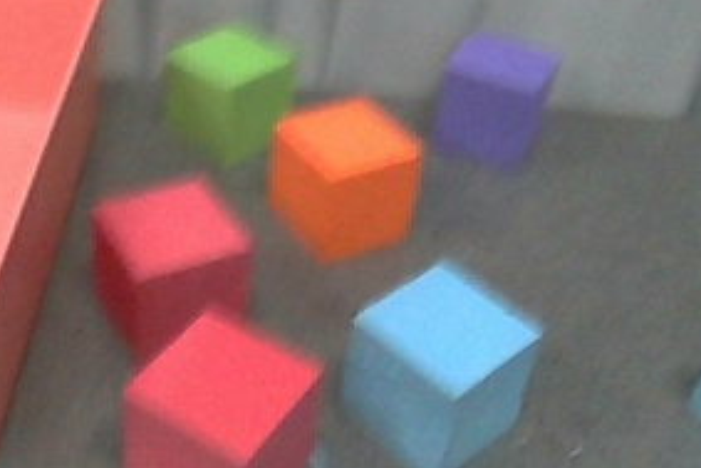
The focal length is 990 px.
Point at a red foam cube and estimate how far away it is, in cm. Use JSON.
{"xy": [172, 251], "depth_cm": 46.0}
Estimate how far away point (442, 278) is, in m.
0.456
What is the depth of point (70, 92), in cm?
52.9
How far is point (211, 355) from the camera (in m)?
0.408
